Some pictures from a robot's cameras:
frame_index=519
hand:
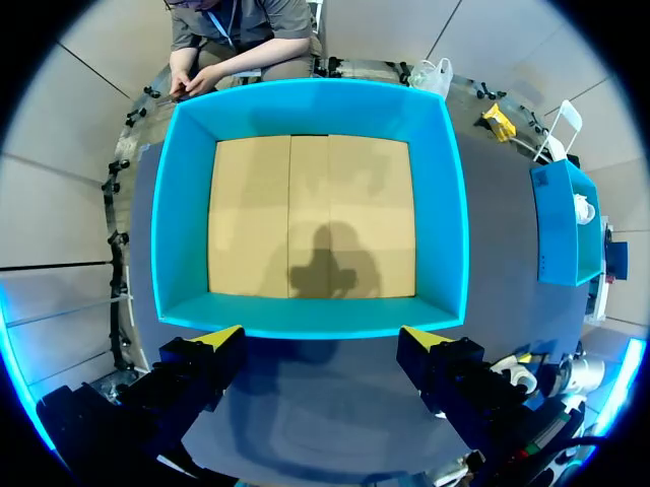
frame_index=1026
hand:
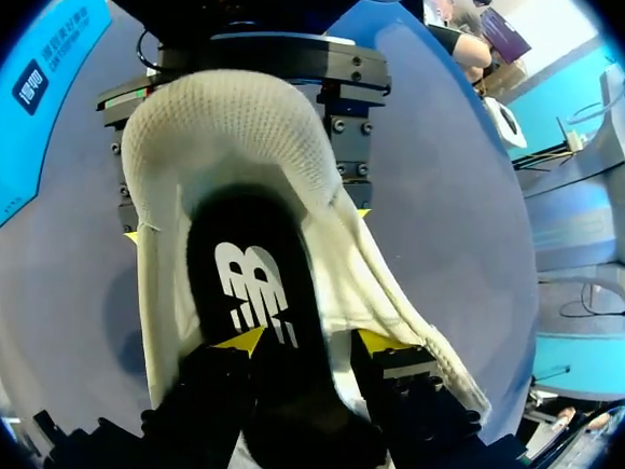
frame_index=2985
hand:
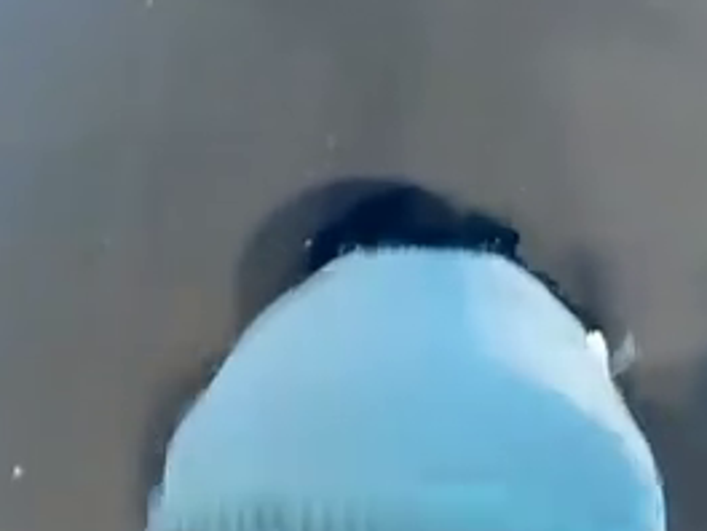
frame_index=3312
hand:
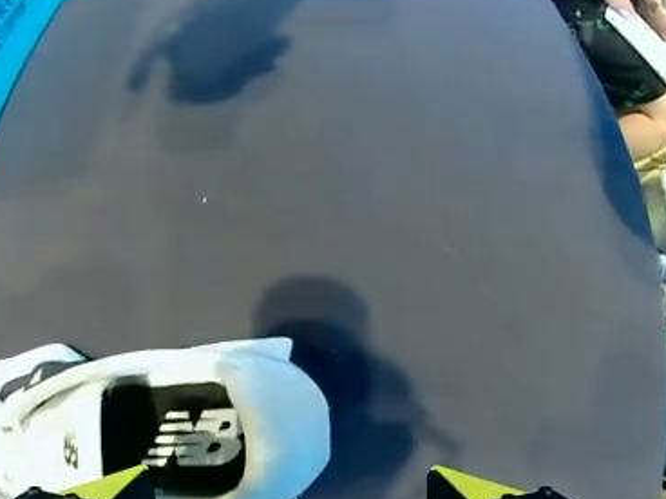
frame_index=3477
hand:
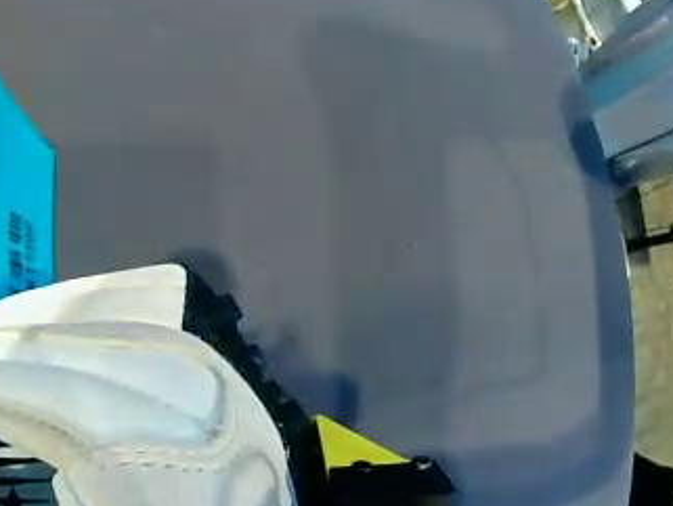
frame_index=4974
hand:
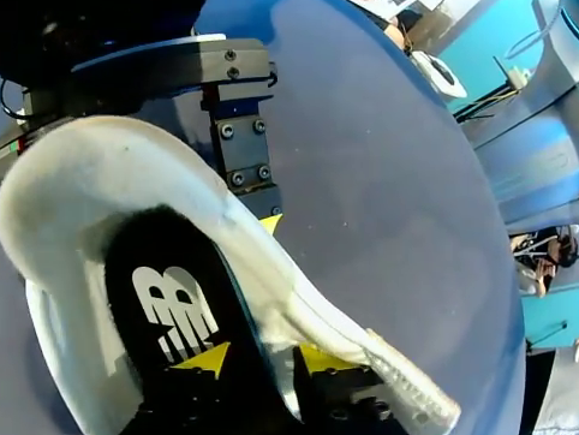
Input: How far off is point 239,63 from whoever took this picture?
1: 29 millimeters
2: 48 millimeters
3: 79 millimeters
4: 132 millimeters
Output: 3
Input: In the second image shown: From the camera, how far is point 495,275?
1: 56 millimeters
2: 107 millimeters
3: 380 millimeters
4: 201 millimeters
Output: 4
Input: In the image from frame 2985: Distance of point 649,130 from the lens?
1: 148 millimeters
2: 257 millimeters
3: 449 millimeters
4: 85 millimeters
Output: 1
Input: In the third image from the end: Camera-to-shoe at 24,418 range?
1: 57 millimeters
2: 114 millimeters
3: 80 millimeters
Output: 2
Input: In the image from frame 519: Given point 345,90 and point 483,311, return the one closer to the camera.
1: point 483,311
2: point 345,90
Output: 2
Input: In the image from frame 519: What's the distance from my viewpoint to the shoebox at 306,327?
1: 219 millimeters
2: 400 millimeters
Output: 1
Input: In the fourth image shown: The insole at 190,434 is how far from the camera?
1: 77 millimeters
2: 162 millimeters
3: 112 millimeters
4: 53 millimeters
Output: 2
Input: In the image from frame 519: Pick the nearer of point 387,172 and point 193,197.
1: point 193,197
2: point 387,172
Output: 1
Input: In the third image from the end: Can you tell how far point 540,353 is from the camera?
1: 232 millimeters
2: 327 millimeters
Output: 1
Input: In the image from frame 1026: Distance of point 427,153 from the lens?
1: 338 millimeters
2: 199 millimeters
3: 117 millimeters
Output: 2
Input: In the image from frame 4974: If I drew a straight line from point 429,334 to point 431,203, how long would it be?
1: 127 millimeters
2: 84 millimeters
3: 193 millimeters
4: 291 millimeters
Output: 1
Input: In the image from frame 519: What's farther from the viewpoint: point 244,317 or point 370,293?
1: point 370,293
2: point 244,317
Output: 1
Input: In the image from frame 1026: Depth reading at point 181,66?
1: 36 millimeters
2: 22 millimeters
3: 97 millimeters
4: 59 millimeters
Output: 4
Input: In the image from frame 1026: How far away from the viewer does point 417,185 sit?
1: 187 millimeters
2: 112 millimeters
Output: 1
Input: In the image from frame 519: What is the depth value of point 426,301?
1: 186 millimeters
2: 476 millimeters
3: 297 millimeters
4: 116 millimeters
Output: 3
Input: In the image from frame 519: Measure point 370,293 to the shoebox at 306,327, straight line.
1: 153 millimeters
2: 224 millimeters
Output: 1
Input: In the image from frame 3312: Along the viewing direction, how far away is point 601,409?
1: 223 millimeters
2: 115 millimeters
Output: 1
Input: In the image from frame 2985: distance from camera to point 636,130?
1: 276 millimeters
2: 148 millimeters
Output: 2
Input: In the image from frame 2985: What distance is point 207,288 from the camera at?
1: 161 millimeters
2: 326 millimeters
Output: 1
